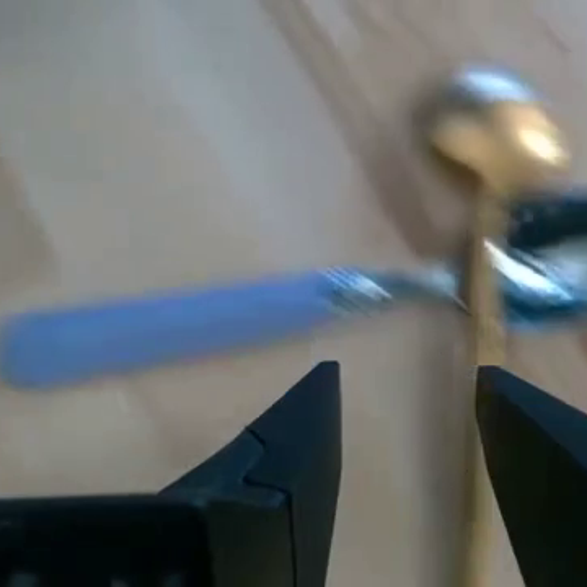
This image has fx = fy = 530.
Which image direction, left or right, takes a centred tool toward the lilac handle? Left.
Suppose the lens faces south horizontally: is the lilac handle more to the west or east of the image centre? East.
